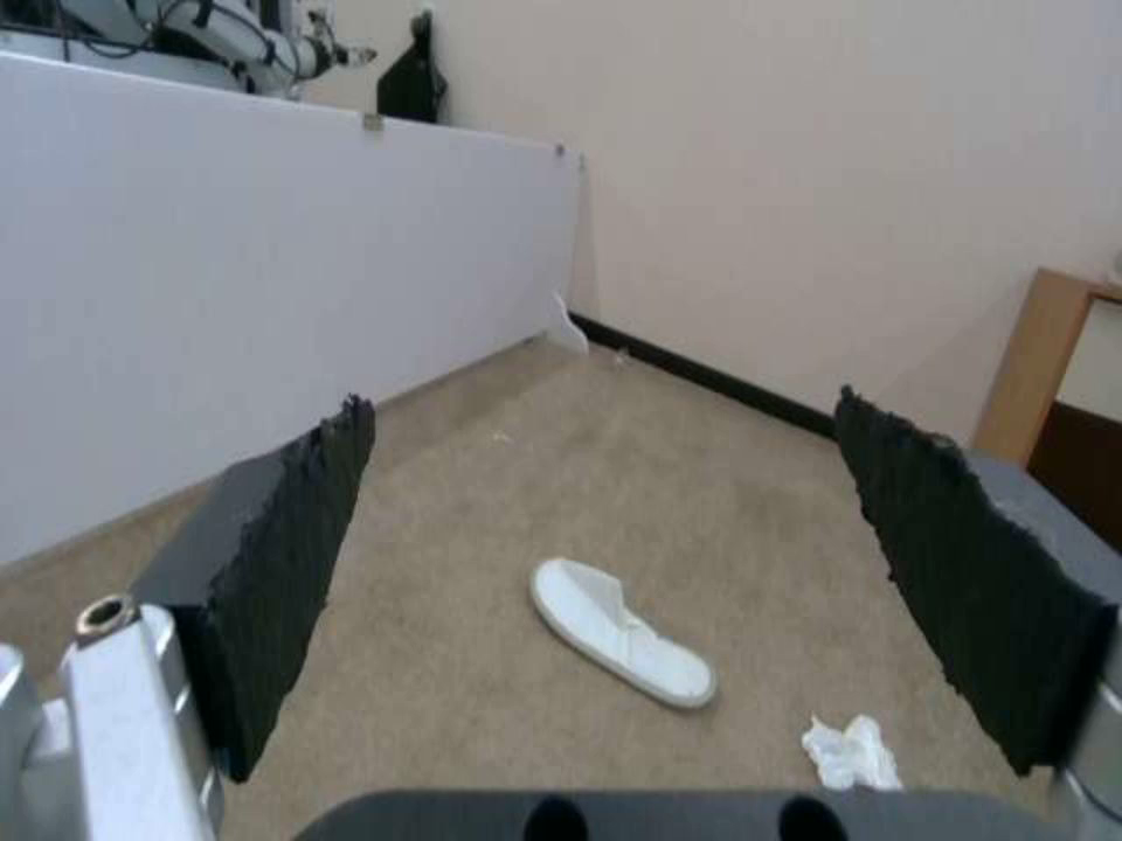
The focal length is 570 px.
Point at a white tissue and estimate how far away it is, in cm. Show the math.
Location: (850, 752)
Edges: (805, 752), (892, 752)
Apparent size = 892 - 805 = 87 px
True size ≈ 10.4 cm
Distance = focal length * true size / apparent size = 570 * 10.4 / 87 = 68.1 cm
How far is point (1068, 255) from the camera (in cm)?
124.2
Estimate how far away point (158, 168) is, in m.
0.661
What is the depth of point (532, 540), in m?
0.896
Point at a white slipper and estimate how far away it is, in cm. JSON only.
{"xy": [621, 631], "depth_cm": 73.2}
